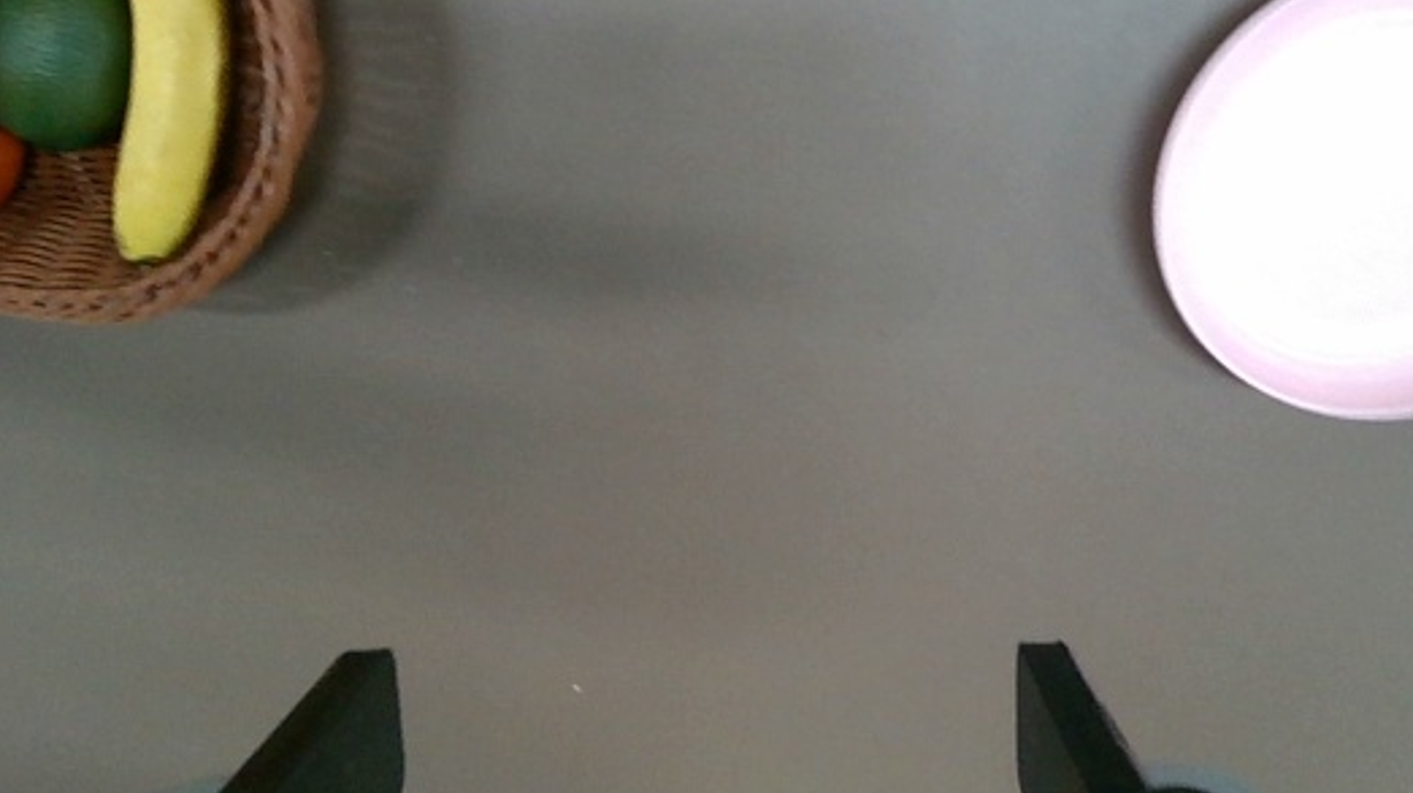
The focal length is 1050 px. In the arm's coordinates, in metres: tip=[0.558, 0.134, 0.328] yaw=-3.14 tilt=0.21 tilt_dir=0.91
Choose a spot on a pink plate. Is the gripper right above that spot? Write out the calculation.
Pink plate: at (1400, 185)
Where the gripper would land: (839, 214)
Error right in the image ~ 0.240 m
Error up in the image ~ 0.019 m
Image right, in the arm's axes = (cos(yaw), sin(yaw)) = (cos(-3.14), sin(-3.14)) = (-1.000, -0.002)
Image up, in the arm's axes = (-sin(yaw), cos(yaw)) = (0.002, -1.000)
Move = error right * image right + error up * image up = 0.240 * (-1.000, -0.002) + 0.019 * (0.002, -1.000) = (-0.240, -0.019) m
New position = tip + move = (0.558, 0.134) + (-0.240, -0.019) = (0.318, 0.115) m
Distance to move = sqrt((-0.240)**2 + (-0.019)**2) = 0.241 m
Lined up (within 0.02 m)? 0.241 >= 0.02, so no
